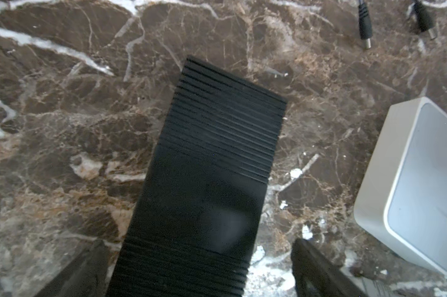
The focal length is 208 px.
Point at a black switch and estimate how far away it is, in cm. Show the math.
Position in the image: (218, 141)
Edges: (143, 187), (258, 225)
Size in the image = √((258 − 143)² + (225 − 187)²) = 121 px
True size ≈ 6.5 cm
Distance from the camera = focal length × true size / size in the image = 208 × 6.5 / 121 = 11.2 cm
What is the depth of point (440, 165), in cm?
15.5
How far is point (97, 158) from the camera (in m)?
0.12
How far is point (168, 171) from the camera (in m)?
0.11
